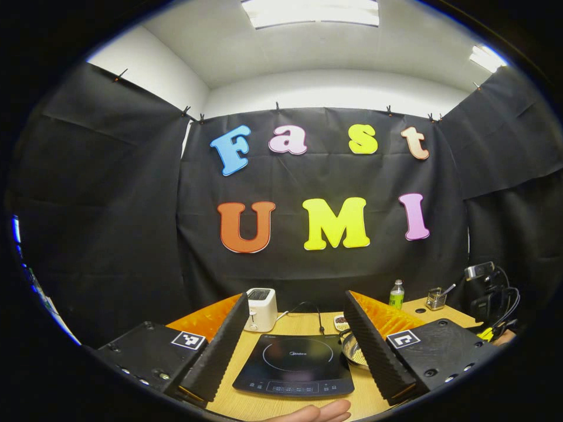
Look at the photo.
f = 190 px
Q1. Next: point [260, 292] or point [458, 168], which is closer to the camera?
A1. point [260, 292]

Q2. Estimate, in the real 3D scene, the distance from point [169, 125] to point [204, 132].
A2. 10.1 inches

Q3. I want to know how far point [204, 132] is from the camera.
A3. 42.6 inches

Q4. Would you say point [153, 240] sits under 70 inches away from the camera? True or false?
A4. true

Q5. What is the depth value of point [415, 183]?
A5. 34.6 inches

